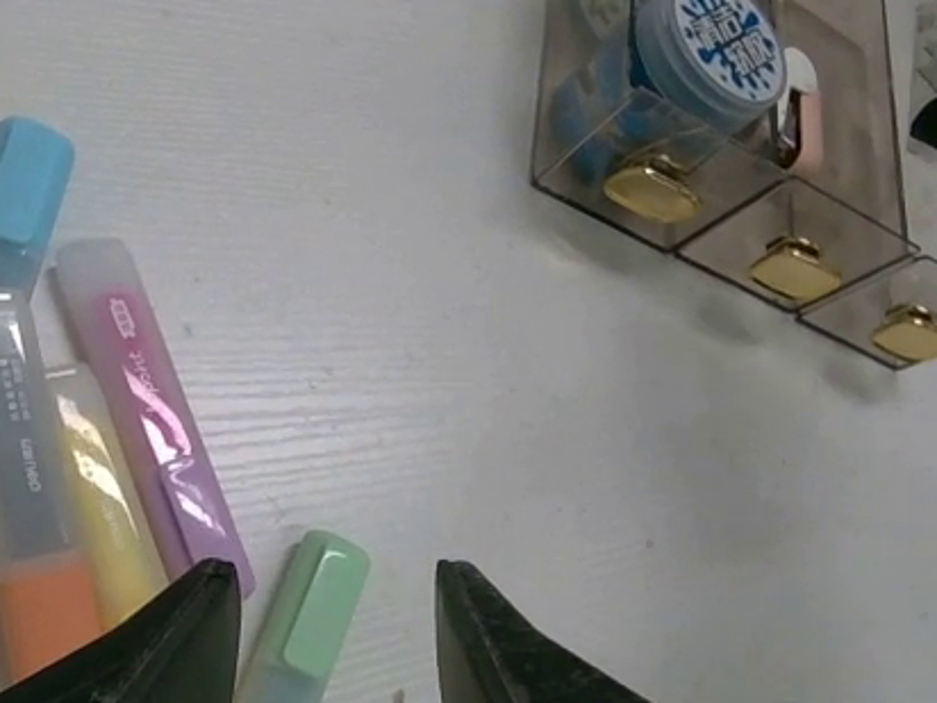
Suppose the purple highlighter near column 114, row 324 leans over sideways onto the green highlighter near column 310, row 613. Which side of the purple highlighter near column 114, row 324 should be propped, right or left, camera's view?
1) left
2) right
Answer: 2
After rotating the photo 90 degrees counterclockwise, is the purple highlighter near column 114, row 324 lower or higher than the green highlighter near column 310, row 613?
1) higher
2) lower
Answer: 2
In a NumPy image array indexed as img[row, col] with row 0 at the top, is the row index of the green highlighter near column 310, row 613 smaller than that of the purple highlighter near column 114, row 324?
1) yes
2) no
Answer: 2
